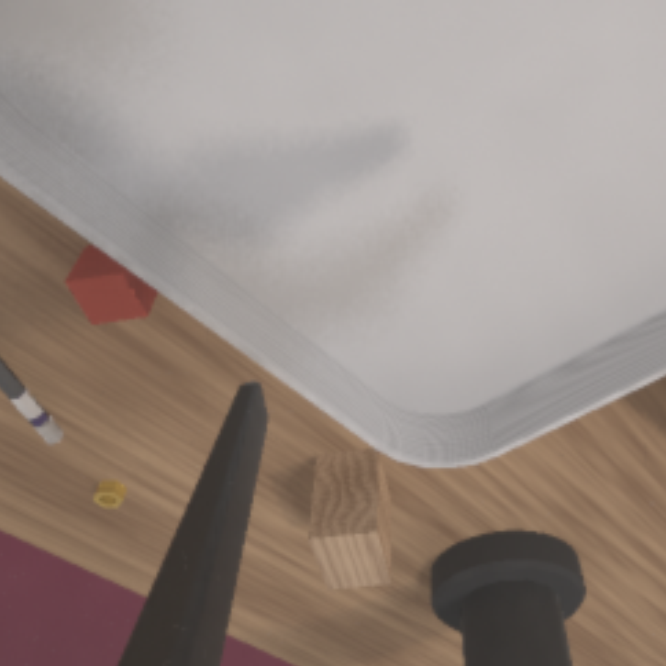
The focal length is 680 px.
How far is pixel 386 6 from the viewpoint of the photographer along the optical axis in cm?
18.9

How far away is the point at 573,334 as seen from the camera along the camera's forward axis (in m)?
0.28

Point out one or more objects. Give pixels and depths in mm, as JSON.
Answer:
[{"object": "cube", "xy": [108, 287], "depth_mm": 252}]

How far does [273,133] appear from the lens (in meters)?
0.22

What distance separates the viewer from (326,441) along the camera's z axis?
0.34 m

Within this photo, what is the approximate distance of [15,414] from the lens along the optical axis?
34.0 cm
